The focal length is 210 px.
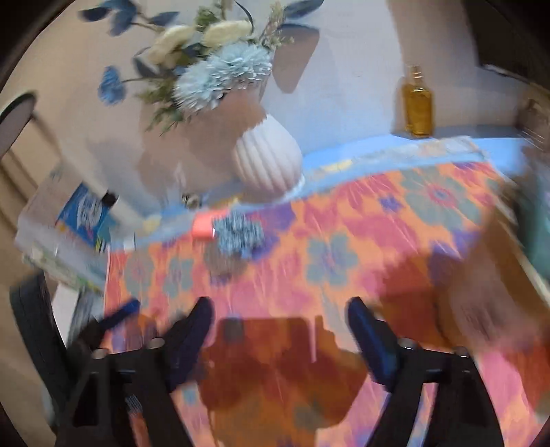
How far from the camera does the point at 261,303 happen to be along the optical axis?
0.226 metres

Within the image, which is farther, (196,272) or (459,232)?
(196,272)

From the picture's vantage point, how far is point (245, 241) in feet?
0.803

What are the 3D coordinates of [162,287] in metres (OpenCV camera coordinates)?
(-0.183, 0.070, 0.298)

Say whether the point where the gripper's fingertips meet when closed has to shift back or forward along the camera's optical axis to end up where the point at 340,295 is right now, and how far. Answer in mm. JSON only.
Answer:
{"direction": "forward", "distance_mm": 68}

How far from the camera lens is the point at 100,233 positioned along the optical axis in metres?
0.369

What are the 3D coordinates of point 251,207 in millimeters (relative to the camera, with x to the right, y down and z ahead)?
(-40, -56, 321)

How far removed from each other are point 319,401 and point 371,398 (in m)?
0.047

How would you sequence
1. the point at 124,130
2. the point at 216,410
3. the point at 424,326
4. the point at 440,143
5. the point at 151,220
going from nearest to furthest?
the point at 424,326 < the point at 216,410 < the point at 440,143 < the point at 124,130 < the point at 151,220

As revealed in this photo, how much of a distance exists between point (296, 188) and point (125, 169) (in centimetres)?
37.4

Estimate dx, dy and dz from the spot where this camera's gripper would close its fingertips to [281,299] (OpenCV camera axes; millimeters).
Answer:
(3, 22, 90)

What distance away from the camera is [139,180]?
1.274ft

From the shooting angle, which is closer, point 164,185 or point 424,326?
point 424,326

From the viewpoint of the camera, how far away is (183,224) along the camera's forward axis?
1.210 ft

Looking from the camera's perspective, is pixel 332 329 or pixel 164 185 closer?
pixel 332 329

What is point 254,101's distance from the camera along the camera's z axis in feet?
0.662

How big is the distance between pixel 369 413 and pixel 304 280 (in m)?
0.152

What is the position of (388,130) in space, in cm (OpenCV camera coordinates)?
(20.5, -21.0, 31.1)

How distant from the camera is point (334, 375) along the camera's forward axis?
0.157m

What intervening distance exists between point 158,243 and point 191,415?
303 millimetres

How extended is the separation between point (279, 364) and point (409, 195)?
0.797 feet

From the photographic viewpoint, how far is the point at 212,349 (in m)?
0.213

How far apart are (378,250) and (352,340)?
0.317 feet

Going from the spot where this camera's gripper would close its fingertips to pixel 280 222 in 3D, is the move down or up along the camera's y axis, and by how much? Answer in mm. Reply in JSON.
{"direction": "up", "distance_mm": 64}

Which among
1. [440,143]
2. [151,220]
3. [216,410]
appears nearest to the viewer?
[216,410]

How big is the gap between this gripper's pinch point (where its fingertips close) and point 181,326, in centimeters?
6.3

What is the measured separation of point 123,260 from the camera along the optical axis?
364 millimetres
